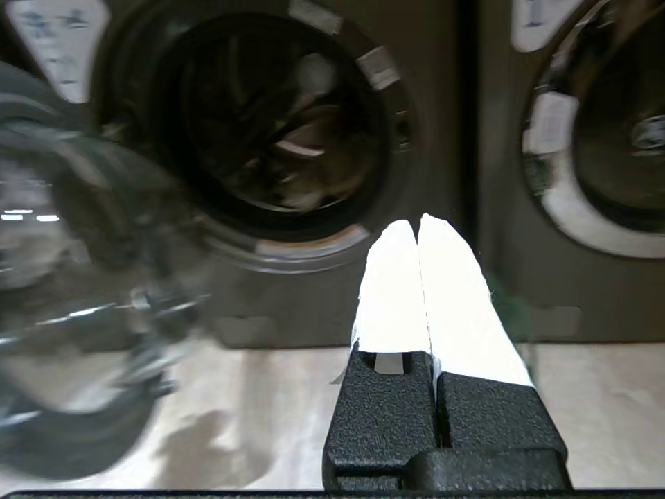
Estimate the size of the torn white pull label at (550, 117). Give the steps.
Physical size ≈ 9.7 cm
Edge pixels: (544, 153), (556, 92)
Apparent size = √((556 - 544)² + (153 - 92)²) = 62 px
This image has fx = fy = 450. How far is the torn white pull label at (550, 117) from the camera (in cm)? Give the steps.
Depth = focal length × physical size / apparent size = 450 × 9.7 / 62 = 70.4 cm
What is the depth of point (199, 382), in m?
1.15
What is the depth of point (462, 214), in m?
0.90
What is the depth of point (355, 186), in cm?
83.2
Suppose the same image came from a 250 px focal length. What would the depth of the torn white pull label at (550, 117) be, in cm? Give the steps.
Depth = focal length × physical size / apparent size = 250 × 9.7 / 62 = 39.1 cm
